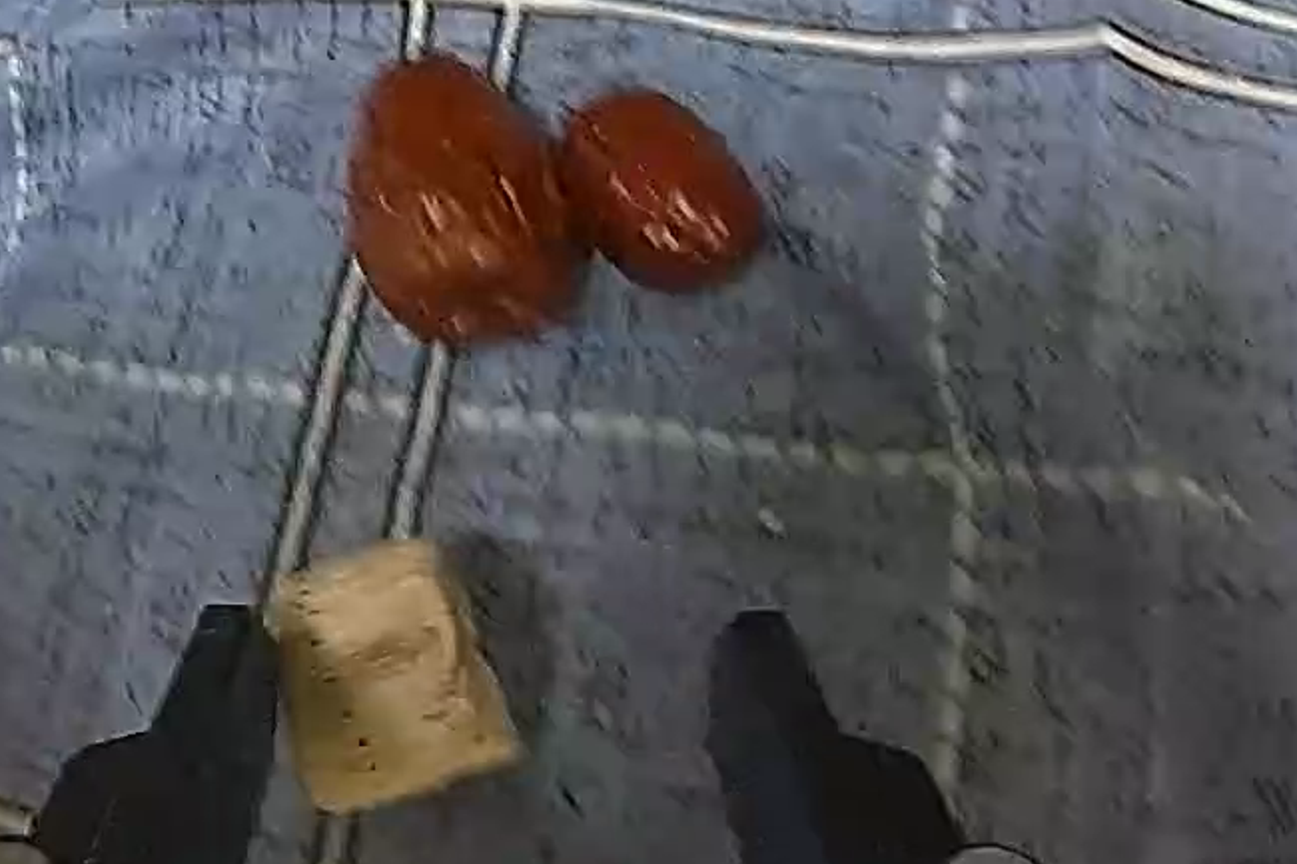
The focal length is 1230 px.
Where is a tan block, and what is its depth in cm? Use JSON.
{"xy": [394, 675], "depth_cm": 11.7}
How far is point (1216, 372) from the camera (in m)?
0.132
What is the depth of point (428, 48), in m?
0.193
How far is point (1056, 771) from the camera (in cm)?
11.8
